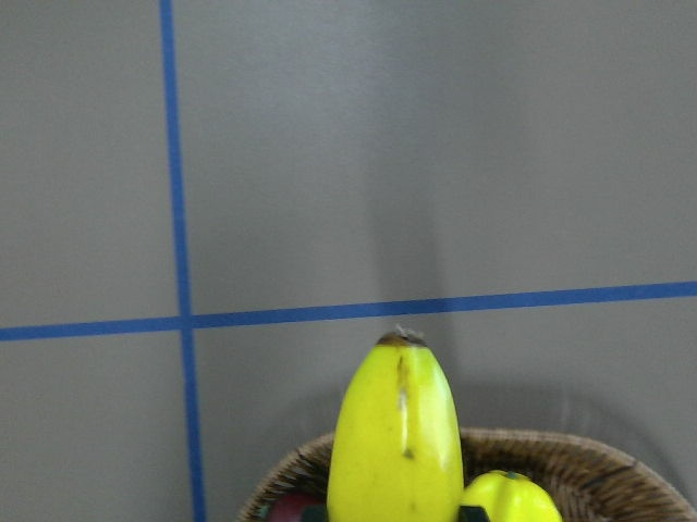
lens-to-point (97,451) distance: 0.41m
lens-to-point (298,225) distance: 0.39m
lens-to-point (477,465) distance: 0.32m
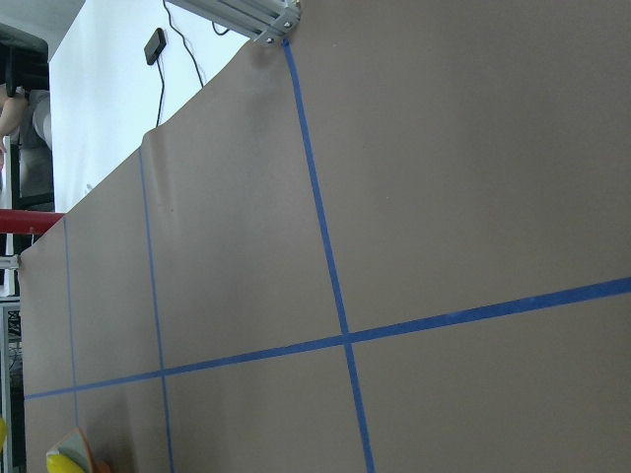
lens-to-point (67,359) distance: 1.03m
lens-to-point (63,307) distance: 1.06m
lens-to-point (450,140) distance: 0.40m
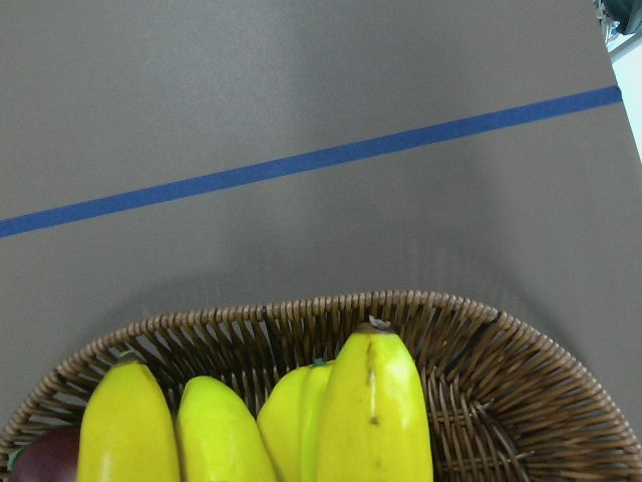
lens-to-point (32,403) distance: 0.22m
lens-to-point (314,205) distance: 0.27m
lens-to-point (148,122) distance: 0.28m
